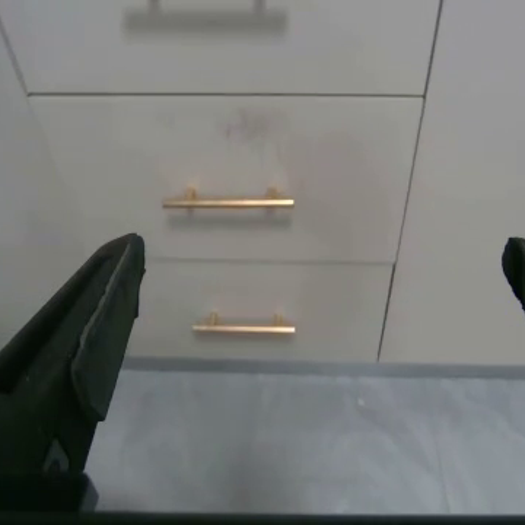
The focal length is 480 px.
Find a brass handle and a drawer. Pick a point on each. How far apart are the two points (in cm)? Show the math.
Brass handle: pixel (212, 327), depth ≈ 65.6 cm
Drawer: pixel (321, 148), depth ≈ 47.9 cm
Gap across the image ≈ 24.6 cm
Depth gap = 65.6 − 47.9 = 17.7 cm
Distance = √(gap across the image² + depth gap²) = √(24.6² + 17.7²) = 30.3 cm
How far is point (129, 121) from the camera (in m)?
0.471
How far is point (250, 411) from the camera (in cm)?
77.7
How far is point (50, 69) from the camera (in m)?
0.441
